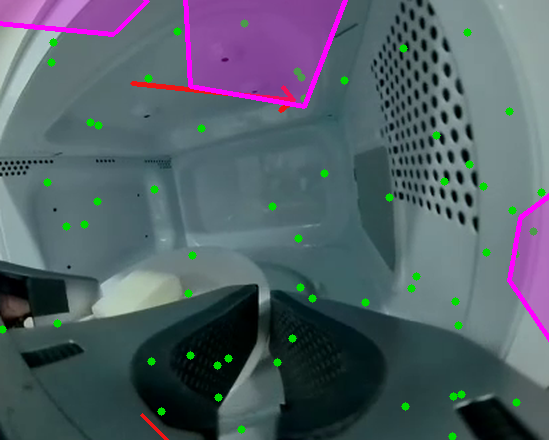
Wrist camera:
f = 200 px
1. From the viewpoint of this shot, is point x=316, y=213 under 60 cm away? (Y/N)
Y.
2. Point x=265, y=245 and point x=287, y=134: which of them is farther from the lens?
point x=265, y=245
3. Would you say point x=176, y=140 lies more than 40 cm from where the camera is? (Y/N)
N.
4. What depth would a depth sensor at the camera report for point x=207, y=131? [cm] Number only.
24.4
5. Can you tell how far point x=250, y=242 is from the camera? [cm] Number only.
33.3
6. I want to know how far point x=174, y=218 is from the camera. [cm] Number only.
33.2
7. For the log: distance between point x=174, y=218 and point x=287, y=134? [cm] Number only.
23.8
